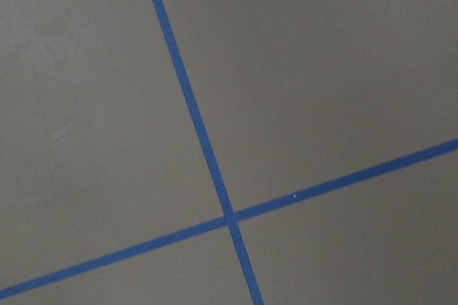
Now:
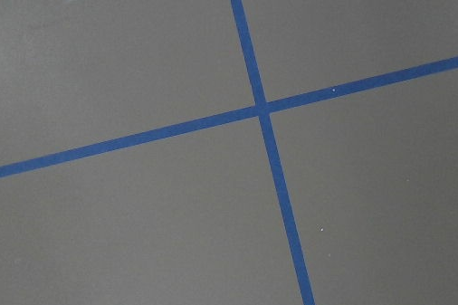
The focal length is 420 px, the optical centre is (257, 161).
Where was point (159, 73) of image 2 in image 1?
[135, 193]
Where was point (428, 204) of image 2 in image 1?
[398, 301]
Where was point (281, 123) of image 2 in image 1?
[249, 230]
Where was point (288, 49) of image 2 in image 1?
[248, 161]
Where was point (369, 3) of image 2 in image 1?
[320, 111]
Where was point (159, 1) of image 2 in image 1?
[130, 128]
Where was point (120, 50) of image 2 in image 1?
[100, 175]
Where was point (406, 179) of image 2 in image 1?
[374, 277]
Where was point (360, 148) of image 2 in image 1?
[326, 250]
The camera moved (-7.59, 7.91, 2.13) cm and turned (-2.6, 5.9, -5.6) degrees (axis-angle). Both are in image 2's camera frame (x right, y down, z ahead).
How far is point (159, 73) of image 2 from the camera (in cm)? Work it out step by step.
Same point in image 1: (135, 193)
Lens distortion: small
Without the rotation = (135, 193) rotated by (2.6, -5.9, 5.6) degrees = (85, 160)
Shift in y = 160 − 73 = 87 px
Pixels from centre = 160 − 161 = -1 px
Depth = (focal length × move down − pixels from centre × move ahead) ÷ shift = (420 × 7.91 − (-1) × 2.13) ÷ 87 = (3322.2 − (-2.13)) ÷ 87 = 3324.33 ÷ 87 = 38.2 cm
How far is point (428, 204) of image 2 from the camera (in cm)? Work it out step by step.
Same point in image 1: (398, 301)
Lens distortion: small
Without the rotation = (398, 301) rotated by (2.6, -5.9, 5.6) degrees = (337, 287)
Shift in x = 337 − 428 = -91 px
Pixels from centre = 337 − 257 = 80 px
Depth = (focal length × move right − pixels from centre × move ahead) ÷ shift = (420 × (-7.59) − 80 × 2.13) ÷ (-91) = (-3187.8 − 170.4) ÷ (-91) = -3358.2 ÷ (-91) = 36.9 cm
